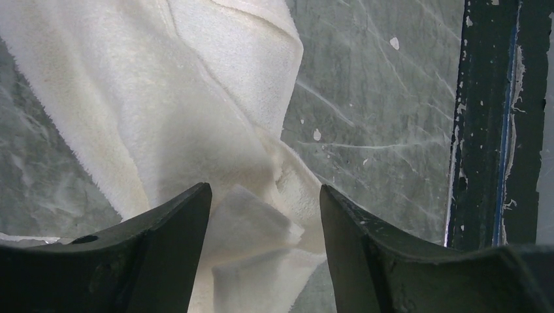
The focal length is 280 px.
[request] Need the farther of the spot at pixel (542, 165) and the spot at pixel (262, 34) from the camera.
[A] the spot at pixel (262, 34) [B] the spot at pixel (542, 165)
[reply] [B] the spot at pixel (542, 165)
[request] How far is the spot at pixel (424, 226) from where the picture was taken?
[A] 24.2 centimeters [B] 35.6 centimeters [C] 16.5 centimeters [D] 52.3 centimeters
[reply] [A] 24.2 centimeters
[request] Determine whether the spot at pixel (34, 160) is positioned farther from the camera than the spot at pixel (127, 229).
[A] No [B] Yes
[reply] [B] Yes
